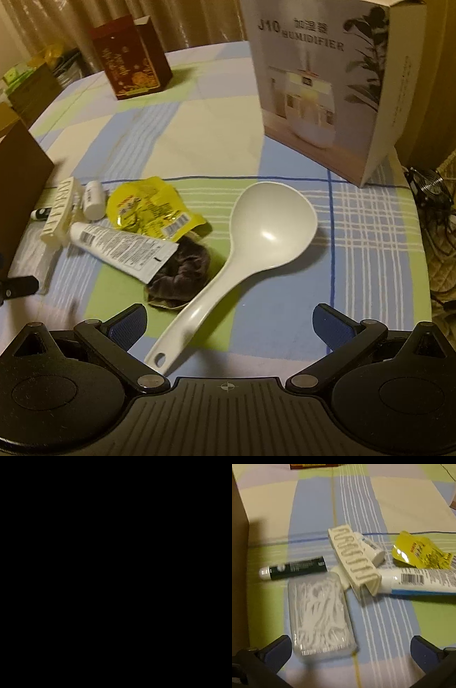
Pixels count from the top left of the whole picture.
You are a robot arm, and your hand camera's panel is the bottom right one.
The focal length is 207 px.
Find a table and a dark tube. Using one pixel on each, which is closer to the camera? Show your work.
Table: pixel (383, 503), depth ≈ 31.7 cm
Dark tube: pixel (292, 571), depth ≈ 22.8 cm
Comparison: 22.8 < 31.7
Closer: dark tube
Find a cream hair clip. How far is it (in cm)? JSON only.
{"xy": [352, 561], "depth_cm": 19.9}
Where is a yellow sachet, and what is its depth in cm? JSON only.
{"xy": [424, 551], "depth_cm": 24.4}
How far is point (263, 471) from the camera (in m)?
0.37
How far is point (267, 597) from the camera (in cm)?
21.7
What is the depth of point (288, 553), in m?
0.25
